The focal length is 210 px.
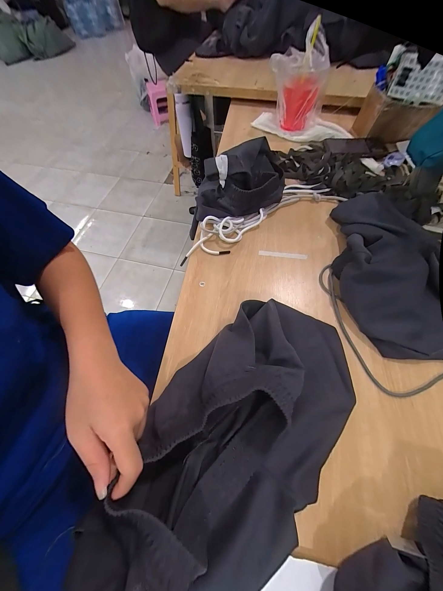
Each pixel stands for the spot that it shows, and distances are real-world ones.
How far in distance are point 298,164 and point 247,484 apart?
0.68m

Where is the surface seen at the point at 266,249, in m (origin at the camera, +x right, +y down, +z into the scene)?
(0.096, -0.098, 0.442)

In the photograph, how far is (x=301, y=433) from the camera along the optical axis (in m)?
0.26

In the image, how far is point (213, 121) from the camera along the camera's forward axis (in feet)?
3.23

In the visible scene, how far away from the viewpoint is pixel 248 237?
459 mm

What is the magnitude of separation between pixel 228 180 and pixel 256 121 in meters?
0.39

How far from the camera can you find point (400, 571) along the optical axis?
191mm

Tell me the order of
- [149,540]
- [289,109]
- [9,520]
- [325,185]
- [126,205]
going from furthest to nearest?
[126,205] → [289,109] → [325,185] → [9,520] → [149,540]

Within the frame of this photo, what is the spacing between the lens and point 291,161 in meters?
0.55

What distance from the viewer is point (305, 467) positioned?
0.811 ft

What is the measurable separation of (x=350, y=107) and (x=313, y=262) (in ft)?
1.94

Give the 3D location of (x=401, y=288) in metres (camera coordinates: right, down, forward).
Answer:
(0.284, -0.011, 0.329)

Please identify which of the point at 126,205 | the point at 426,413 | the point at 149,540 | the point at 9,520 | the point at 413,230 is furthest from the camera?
the point at 126,205

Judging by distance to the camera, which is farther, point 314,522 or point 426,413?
point 426,413

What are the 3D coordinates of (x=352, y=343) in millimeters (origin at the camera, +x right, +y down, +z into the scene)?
(216, 80, 344)

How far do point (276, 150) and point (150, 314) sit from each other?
0.57 metres

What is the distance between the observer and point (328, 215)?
1.563 feet

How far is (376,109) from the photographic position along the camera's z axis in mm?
541

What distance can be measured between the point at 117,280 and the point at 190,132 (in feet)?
3.17

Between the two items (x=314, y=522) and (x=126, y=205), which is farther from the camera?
(x=126, y=205)

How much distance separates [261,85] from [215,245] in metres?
0.68

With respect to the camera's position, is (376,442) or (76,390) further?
(376,442)

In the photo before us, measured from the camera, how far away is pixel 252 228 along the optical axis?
466mm
